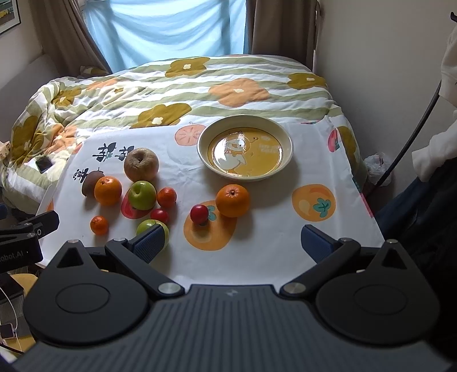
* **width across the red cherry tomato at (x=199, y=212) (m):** 0.031
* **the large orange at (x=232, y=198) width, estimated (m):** 0.057
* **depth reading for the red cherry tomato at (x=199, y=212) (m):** 0.348
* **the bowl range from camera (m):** 0.466
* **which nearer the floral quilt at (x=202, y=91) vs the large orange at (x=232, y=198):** large orange
